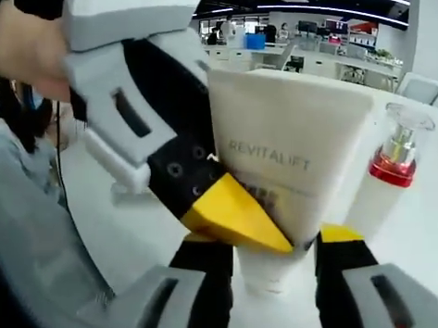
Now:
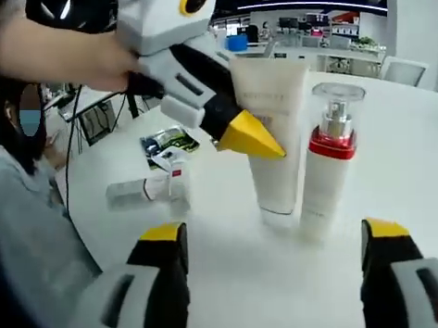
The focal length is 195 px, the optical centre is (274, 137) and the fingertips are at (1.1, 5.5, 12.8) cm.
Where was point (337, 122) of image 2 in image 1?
[403, 148]
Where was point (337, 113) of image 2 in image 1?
[405, 139]
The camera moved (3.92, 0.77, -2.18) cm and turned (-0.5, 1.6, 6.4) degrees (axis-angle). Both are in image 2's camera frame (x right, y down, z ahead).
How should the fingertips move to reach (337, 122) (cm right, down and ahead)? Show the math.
Match in image 1: (403, 148)
Lens distortion: too large to triangulate
Depth ≈ 13.8 cm
Right of the camera = (x - centre x) * depth / focal length = (337 - 274) * 13.8 / 195 = 4.5 cm
Down from the camera = (y - centre y) * depth / focal length = (122 - 137) * 13.8 / 195 = -1.1 cm
From the fingertips = (right, down, depth) - fingertips = (4.5, -1.1, 13.8) - (1.1, 5.5, 12.8) = (3.4, -6.6, 1.0) cm
If I closed now, would that point be between the fingertips? no
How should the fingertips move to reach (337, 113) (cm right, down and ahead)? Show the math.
Match in image 1: (405, 139)
Lens distortion: too large to triangulate
Depth ≈ 13.5 cm
Right of the camera = (x - centre x) * depth / focal length = (337 - 274) * 13.5 / 195 = 4.4 cm
Down from the camera = (y - centre y) * depth / focal length = (113 - 137) * 13.5 / 195 = -1.7 cm
From the fingertips = (right, down, depth) - fingertips = (4.4, -1.7, 13.5) - (1.1, 5.5, 12.8) = (3.3, -7.2, 0.7) cm
If I closed now, would that point be between the fingertips? no
